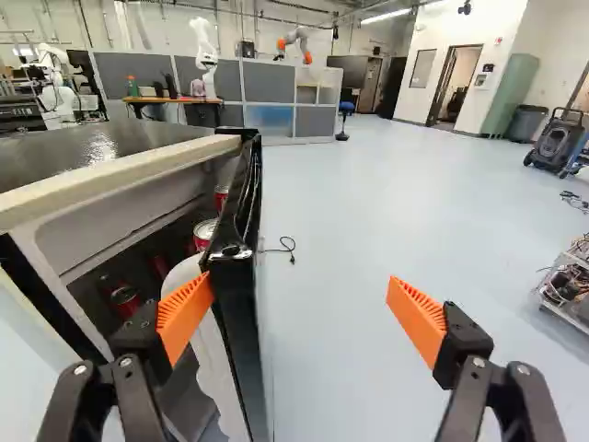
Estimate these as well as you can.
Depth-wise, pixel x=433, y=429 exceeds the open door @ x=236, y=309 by fifty-two centimetres.
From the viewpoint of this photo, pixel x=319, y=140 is four hundred twenty centimetres away.
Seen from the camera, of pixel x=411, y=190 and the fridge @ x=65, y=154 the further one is pixel x=411, y=190.
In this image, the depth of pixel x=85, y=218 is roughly thirty-two centimetres.
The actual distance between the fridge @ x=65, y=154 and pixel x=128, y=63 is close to three hundred seventeen centimetres.
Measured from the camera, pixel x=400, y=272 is one hundred thirty-four centimetres away.
